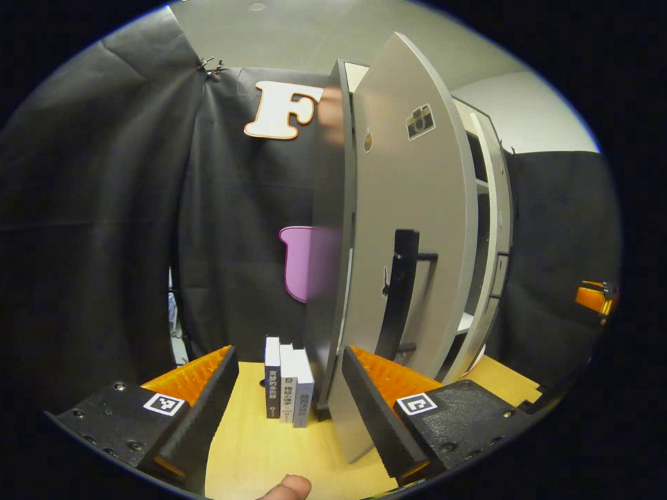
Of the pair the point at column 260, row 312 and the point at column 415, row 386, the one farther out is the point at column 260, row 312.
Of the point at column 155, row 151 and the point at column 190, row 359, the more remote from the camera is the point at column 190, row 359.
distance from the point at column 415, row 386 to the point at column 155, row 151 is roughly 26.2 inches
From the lens, the point at column 265, row 212 is about 26.8 inches away.
Comparing the point at column 119, row 286 and the point at column 137, row 280, the smaller distance from the camera belongs to the point at column 119, row 286.
Straight-line distance, the point at column 265, row 212 to the point at column 260, row 312: 15.6 inches.
